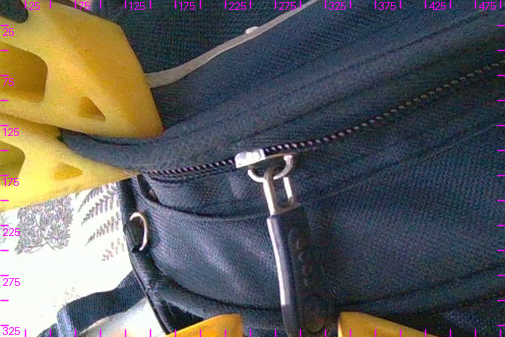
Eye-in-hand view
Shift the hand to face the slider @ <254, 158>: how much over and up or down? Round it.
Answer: 0.01 metres left, 0.04 metres up
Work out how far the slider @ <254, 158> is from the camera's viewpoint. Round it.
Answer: 0.08 metres
